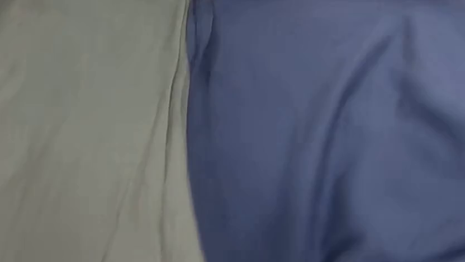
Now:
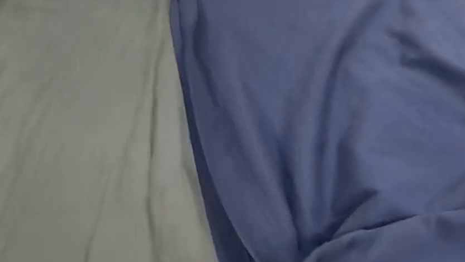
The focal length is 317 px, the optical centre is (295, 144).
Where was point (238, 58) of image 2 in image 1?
[251, 90]
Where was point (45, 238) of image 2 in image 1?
[59, 245]
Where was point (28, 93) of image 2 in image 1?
[43, 96]
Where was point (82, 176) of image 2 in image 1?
[97, 189]
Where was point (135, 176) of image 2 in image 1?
[149, 196]
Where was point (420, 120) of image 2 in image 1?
[412, 166]
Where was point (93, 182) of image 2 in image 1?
[108, 196]
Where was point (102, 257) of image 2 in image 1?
out of view
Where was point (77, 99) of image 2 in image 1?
[93, 111]
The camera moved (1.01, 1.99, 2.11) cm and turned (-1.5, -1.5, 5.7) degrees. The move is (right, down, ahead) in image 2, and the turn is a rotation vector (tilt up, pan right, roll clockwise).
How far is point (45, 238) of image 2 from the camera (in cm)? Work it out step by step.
Same point in image 1: (59, 245)
Lens distortion: too large to triangulate
Depth: about 15.5 cm
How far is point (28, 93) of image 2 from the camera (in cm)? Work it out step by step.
Same point in image 1: (43, 96)
Lens distortion: too large to triangulate
Depth: about 23.8 cm
